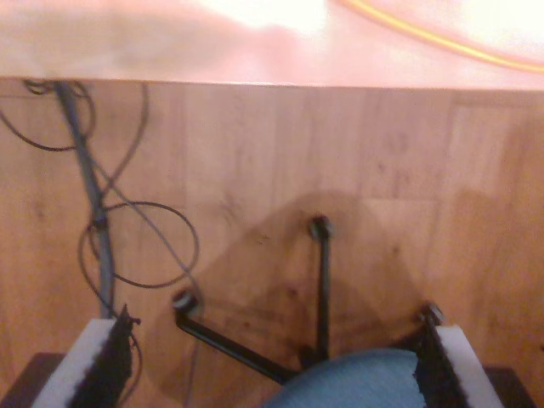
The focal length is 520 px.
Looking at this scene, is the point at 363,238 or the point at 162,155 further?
the point at 363,238

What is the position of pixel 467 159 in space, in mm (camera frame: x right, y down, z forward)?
(394, -89, 1087)

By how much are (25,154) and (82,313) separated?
0.36m

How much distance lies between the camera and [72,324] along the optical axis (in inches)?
44.89

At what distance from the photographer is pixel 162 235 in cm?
108.2

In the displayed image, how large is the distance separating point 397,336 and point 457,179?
1.364ft

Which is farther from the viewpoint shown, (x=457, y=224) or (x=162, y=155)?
(x=457, y=224)

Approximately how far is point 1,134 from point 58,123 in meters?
0.11

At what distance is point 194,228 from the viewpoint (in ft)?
3.56

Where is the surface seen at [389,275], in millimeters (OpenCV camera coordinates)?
(251, 166, 1168)

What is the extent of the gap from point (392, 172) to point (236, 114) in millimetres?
348

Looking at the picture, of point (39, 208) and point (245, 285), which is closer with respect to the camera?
point (39, 208)

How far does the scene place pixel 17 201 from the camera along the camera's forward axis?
3.384 ft

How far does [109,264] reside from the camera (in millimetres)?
1084

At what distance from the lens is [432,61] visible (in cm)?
31.8

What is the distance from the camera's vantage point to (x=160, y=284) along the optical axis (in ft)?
3.68

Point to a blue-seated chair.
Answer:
[353, 383]

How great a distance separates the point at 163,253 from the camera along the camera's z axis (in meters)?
1.10
